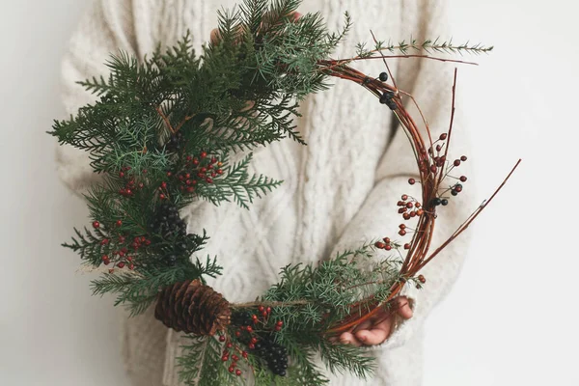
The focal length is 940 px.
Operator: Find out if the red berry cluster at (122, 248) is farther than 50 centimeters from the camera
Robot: yes
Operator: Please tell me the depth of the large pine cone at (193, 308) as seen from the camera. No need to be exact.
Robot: 100 centimeters
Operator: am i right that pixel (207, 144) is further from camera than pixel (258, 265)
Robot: no
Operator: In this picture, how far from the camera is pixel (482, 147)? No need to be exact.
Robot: 139 centimeters
